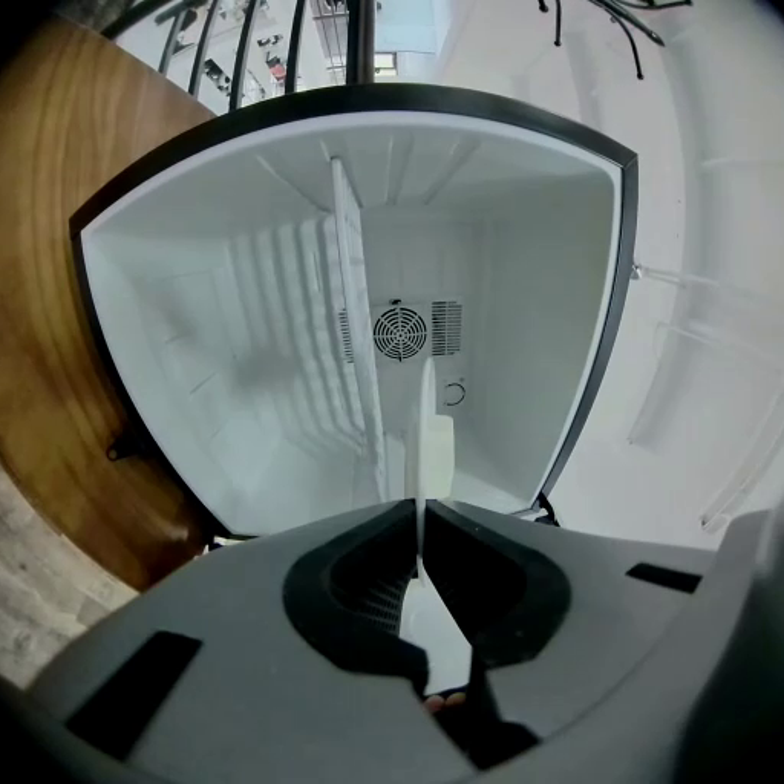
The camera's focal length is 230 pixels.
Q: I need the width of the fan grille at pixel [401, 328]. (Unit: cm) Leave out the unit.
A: 9.0
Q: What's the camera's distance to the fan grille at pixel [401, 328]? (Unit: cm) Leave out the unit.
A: 37.3
